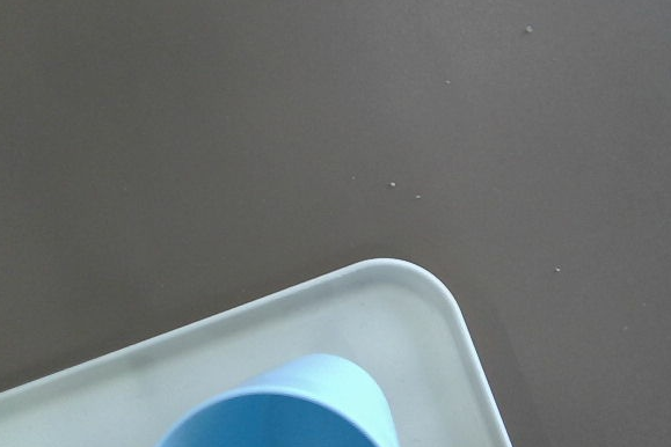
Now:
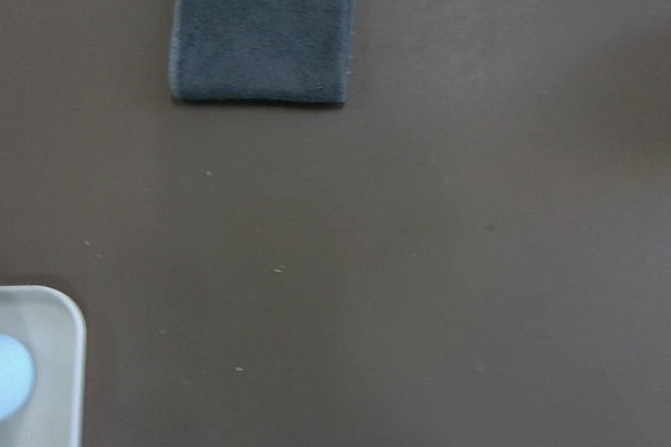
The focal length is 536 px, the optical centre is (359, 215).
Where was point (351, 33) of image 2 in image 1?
out of view
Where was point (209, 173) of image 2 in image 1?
[528, 28]
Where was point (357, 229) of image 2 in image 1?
out of view
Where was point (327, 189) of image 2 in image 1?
out of view
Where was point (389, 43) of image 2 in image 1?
out of view
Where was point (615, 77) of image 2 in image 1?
out of view
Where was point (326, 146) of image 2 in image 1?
out of view
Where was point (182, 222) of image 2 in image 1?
[518, 109]
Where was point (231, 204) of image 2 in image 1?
[579, 60]
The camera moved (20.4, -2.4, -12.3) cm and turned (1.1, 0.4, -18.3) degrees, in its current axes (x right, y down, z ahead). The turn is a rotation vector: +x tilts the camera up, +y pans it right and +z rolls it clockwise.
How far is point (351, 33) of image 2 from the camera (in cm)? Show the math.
Match in image 1: out of view, so can't triangulate
Estimated depth ≈ 38.4 cm
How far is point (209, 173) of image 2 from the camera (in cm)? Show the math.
Match in image 1: (528, 28)
Lens distortion: small
Corrected for the turn = (528, 28) rotated by (-1.1, -0.4, 18.3) degrees = (571, 101)
Shift in x = 571 - 209 = 362 px
Pixels from centre = 571 - 359 = 212 px
Depth = (focal length * move right - pixels from centre * move ahead) / shift = (536 * 20.4 - 212 * (-12.3)) / 362 = (10934.4 - (-2607.6)) / 362 = 13542 / 362 = 37.4 cm
